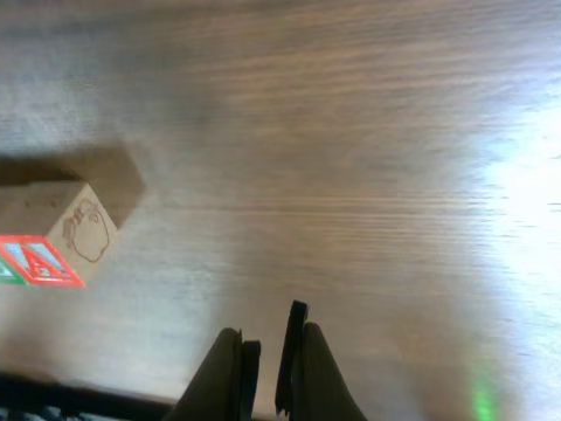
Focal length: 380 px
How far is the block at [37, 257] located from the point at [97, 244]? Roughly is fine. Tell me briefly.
About 1 inch apart.
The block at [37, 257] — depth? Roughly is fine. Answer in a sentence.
The camera is 5 inches from the block at [37, 257].
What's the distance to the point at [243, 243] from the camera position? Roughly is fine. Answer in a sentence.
It's roughly 6 inches from the lens.
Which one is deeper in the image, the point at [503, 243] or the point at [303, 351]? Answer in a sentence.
I think the point at [503, 243].
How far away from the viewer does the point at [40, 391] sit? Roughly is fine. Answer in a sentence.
It's roughly 15 inches from the lens.
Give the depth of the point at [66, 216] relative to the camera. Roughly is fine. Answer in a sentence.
The point at [66, 216] sits about 5 inches away.
